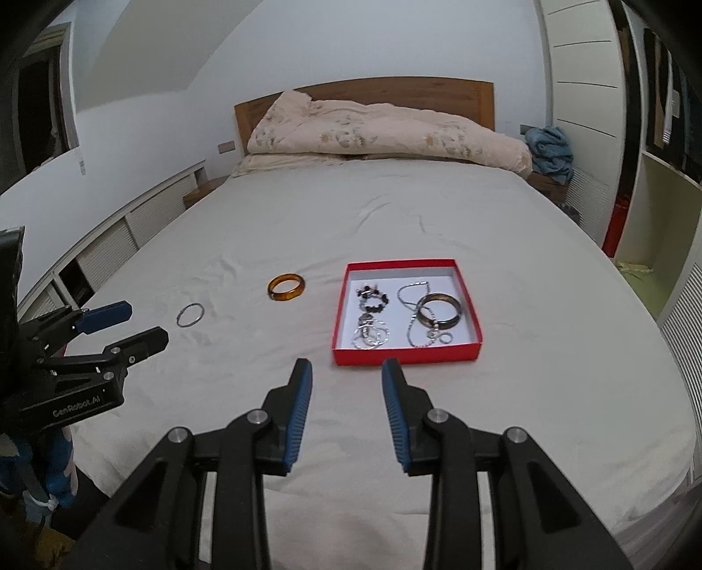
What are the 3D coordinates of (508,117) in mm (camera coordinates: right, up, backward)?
(1127, 1247, -1327)

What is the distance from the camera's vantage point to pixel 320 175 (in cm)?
118.3

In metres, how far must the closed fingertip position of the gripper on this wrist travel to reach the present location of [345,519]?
0.211

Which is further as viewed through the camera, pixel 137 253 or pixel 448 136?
pixel 448 136

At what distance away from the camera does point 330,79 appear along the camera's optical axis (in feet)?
4.560

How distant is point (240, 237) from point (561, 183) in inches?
71.50

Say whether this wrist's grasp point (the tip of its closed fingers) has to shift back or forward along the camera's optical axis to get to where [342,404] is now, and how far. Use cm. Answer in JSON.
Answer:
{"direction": "forward", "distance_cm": 19.6}

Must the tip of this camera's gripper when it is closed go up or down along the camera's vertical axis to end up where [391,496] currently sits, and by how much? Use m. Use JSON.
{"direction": "down", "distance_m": 0.178}

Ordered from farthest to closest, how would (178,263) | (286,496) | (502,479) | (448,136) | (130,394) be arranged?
(448,136)
(178,263)
(130,394)
(286,496)
(502,479)

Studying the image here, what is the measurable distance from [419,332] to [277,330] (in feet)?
0.759

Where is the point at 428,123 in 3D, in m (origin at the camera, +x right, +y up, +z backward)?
(0.459, 0.966, -1.243)

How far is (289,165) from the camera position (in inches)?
55.65

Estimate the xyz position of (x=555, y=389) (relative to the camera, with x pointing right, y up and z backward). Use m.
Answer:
(0.292, -0.132, -0.277)

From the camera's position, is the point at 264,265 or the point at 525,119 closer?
the point at 264,265

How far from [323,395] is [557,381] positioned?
0.338 metres

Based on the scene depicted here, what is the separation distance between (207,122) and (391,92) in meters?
1.467

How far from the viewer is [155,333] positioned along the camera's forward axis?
15.5 cm

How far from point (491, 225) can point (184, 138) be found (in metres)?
2.224

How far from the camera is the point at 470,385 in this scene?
0.317 metres

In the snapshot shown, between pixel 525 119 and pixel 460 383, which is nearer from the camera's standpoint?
pixel 460 383

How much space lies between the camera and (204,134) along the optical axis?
1.737 meters

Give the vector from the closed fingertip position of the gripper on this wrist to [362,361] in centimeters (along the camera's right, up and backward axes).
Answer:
(2.0, -5.3, -22.9)

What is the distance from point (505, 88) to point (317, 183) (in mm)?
1529

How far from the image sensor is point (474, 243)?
1.919 ft

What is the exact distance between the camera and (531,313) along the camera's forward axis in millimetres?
395

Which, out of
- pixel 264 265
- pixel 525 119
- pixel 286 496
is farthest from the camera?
pixel 525 119

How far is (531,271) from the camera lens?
483 millimetres
